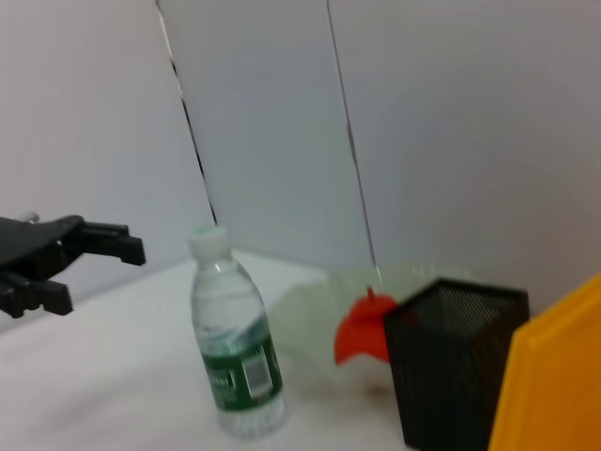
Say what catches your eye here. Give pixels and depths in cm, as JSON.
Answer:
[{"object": "bottle", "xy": [236, 349], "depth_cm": 45.4}]

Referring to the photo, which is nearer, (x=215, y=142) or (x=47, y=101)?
(x=47, y=101)

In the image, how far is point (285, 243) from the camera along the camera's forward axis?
2.931 ft

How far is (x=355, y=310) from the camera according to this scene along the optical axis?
1.699ft

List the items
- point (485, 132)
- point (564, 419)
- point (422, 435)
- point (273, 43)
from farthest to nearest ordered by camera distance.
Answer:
point (273, 43)
point (485, 132)
point (422, 435)
point (564, 419)

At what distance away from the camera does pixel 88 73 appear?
0.892 metres

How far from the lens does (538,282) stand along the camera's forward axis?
0.552 metres

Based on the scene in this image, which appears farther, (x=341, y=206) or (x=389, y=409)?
(x=341, y=206)

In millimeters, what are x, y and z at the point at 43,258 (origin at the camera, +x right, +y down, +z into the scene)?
(-206, 25, 450)

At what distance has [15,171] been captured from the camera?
844 mm

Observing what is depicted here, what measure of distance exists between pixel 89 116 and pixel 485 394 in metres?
0.756

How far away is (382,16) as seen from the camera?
588 millimetres

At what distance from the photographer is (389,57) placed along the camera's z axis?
0.599 meters

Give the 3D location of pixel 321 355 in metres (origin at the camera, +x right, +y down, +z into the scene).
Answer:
(0.014, 0.126, 0.556)

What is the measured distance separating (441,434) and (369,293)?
15.1 centimetres

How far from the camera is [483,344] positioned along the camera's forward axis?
1.168 ft

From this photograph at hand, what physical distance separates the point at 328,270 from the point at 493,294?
0.427 m

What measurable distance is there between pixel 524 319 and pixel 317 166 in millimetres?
421
